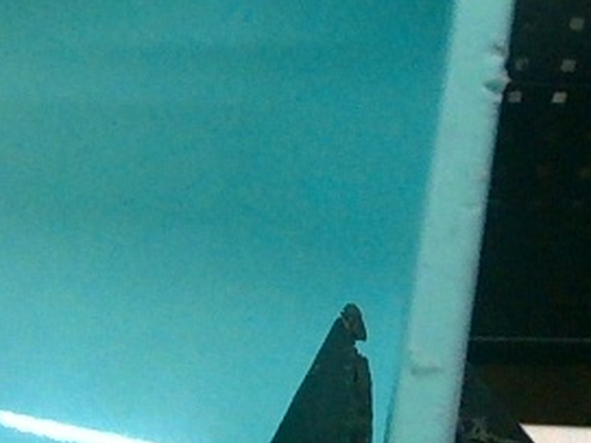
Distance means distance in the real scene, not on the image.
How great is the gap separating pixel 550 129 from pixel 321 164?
63.3 cm

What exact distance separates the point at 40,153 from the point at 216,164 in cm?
3.6

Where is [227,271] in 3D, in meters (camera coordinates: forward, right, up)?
(0.161, -0.012, -0.009)

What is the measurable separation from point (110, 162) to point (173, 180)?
0.043ft

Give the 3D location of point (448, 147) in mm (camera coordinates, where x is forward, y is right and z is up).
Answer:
(69, 12, 6)

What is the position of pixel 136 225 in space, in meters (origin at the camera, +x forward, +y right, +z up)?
(0.166, -0.030, -0.001)

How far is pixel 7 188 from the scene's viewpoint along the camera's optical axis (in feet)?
0.562

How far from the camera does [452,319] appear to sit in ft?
0.247

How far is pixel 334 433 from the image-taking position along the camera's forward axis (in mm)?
80

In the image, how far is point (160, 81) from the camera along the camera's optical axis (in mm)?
169

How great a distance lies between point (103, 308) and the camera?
0.536ft

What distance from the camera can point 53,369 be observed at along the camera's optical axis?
0.535 feet

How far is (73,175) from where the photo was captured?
0.555ft

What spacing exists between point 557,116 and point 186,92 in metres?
0.630

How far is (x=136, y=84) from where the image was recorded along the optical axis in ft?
0.556

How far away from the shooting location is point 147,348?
0.524 ft

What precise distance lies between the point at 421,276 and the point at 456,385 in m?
0.011

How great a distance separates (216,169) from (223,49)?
2.3 centimetres
